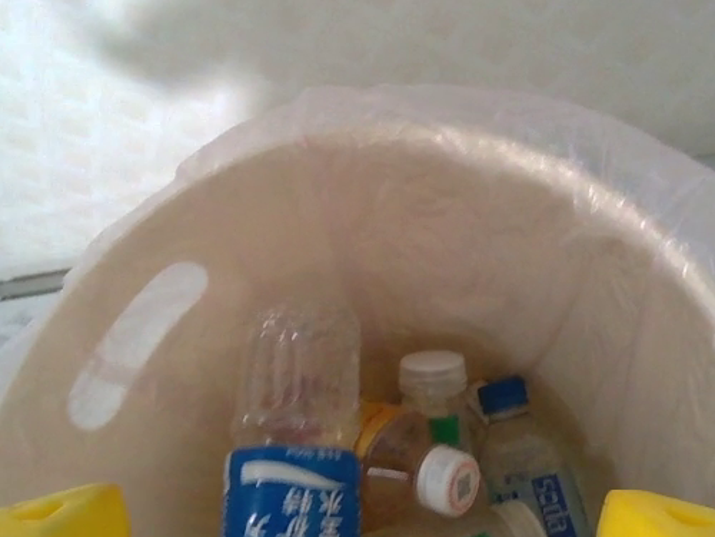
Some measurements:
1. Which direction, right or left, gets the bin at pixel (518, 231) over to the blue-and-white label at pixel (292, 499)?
left
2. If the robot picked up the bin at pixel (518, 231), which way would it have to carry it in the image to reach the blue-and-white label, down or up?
down
